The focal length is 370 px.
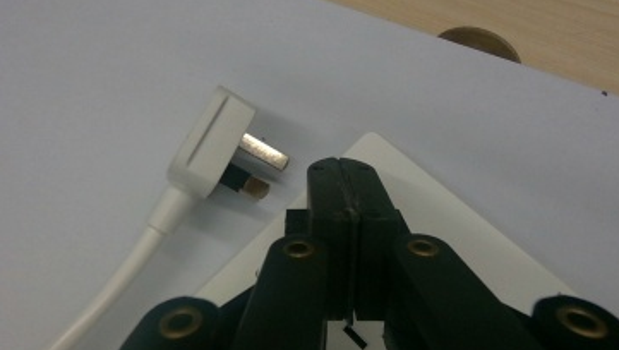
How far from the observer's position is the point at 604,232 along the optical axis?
5.47 inches

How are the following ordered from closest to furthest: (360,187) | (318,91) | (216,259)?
1. (360,187)
2. (216,259)
3. (318,91)

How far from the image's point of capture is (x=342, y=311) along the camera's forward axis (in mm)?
80

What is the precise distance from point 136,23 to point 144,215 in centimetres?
10.5

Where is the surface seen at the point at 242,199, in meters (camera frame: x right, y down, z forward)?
(-0.026, 0.010, 0.147)

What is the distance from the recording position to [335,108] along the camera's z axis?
6.42 inches

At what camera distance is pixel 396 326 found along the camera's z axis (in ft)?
0.229

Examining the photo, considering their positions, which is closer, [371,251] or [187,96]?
[371,251]

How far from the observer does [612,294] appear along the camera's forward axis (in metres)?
0.130

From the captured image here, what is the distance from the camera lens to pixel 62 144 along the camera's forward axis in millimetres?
159

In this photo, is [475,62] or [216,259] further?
[475,62]

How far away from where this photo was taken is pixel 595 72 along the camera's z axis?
0.645ft

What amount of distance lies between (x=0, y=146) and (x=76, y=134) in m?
0.033

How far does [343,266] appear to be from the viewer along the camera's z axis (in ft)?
0.248

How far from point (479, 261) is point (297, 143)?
0.268ft

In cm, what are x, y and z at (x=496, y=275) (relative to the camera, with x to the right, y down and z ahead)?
(5.5, 2.9, 11.0)

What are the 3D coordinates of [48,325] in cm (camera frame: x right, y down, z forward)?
(-9.2, 5.3, 13.0)

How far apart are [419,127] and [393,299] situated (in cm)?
10.3

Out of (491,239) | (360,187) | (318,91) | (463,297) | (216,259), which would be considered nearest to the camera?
(463,297)

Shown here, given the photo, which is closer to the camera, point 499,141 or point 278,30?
point 499,141

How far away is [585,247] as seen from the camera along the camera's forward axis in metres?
0.137

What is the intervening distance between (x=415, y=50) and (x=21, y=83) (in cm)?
18.7

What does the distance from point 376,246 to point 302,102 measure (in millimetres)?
105
